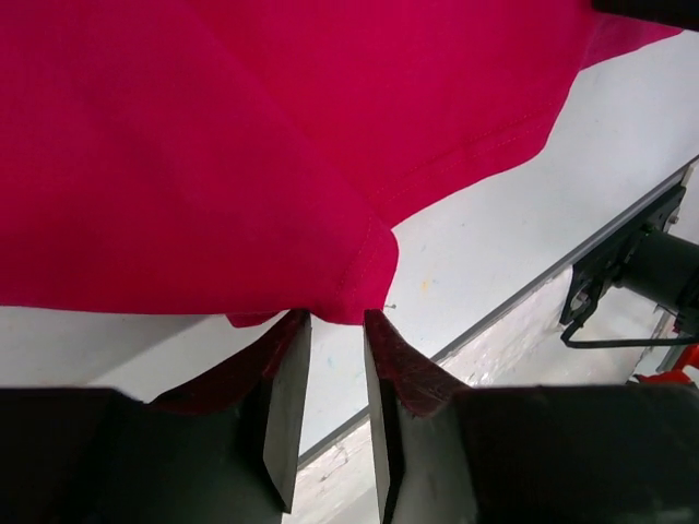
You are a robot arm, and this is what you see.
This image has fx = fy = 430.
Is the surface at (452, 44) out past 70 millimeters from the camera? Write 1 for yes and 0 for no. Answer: 1
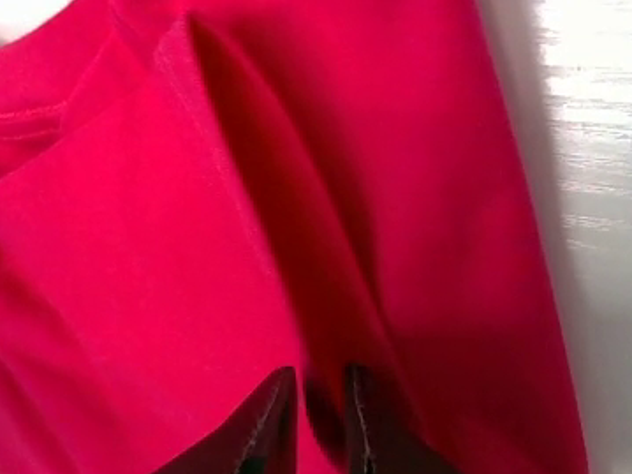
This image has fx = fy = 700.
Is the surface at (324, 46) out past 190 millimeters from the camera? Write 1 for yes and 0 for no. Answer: 0
